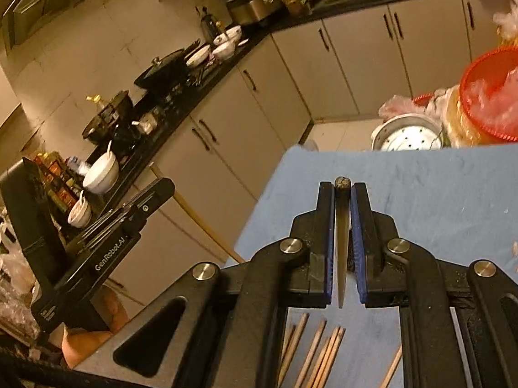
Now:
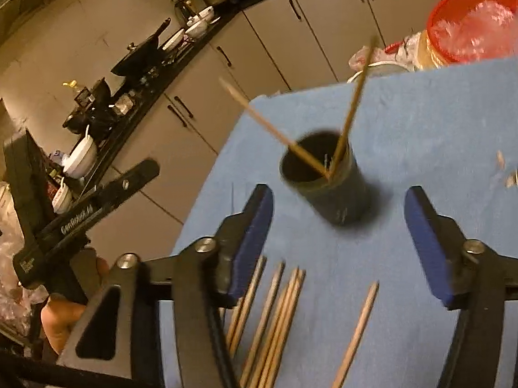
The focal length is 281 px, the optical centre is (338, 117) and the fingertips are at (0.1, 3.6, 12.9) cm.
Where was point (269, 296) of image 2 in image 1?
[312, 347]
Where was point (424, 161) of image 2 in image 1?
[452, 243]
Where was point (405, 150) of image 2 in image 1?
[436, 230]
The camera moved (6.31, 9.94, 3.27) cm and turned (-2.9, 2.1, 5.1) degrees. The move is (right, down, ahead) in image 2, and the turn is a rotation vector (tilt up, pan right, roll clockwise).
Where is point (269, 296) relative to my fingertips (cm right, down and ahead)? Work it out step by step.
Match in image 1: (312, 347)
Lens distortion: too large to triangulate
Depth by eye ≈ 28.5 cm
Right of the camera ≈ -8.4 cm
Down from the camera ≈ 21.8 cm
Offset = (right, down, depth) − fingertips = (-8.4, 21.8, 28.5) − (0.1, 3.6, 12.9) = (-8.5, 18.2, 15.6) cm
If I closed now, would that point be between the fingertips? no
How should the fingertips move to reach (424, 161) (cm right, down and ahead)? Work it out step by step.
Match in image 1: (452, 243)
Lens distortion: too large to triangulate
Depth by eye ≈ 35.5 cm
Right of the camera ≈ 11.4 cm
Down from the camera ≈ 5.7 cm
Offset = (right, down, depth) − fingertips = (11.4, 5.7, 35.5) − (0.1, 3.6, 12.9) = (11.3, 2.1, 22.6) cm
If I closed now, would that point be between the fingertips? no
